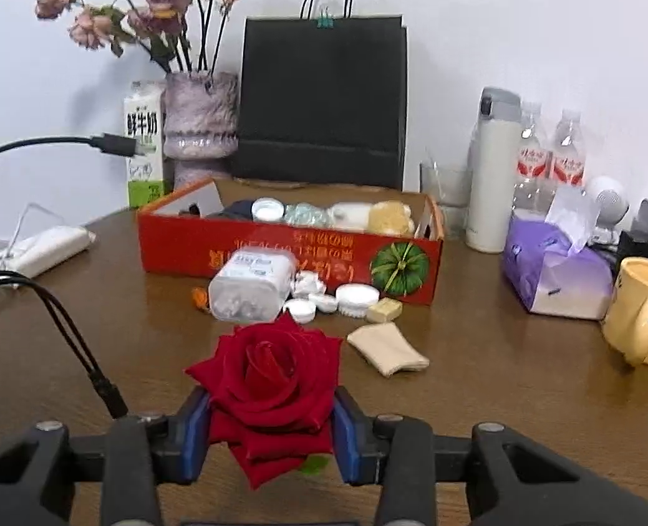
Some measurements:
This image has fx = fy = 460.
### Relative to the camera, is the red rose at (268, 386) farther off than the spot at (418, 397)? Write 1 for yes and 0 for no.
0

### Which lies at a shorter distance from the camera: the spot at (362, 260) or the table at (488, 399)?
I'd say the table at (488, 399).

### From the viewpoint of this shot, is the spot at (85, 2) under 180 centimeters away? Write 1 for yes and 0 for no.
1

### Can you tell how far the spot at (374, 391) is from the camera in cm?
It's roughly 31.9 centimeters from the lens.

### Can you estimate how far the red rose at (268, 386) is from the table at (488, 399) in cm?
The distance is about 24.7 centimeters.

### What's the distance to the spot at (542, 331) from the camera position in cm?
Approximately 41.6 centimeters.

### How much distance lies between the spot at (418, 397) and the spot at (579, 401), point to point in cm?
Looks like 13.3 centimeters.

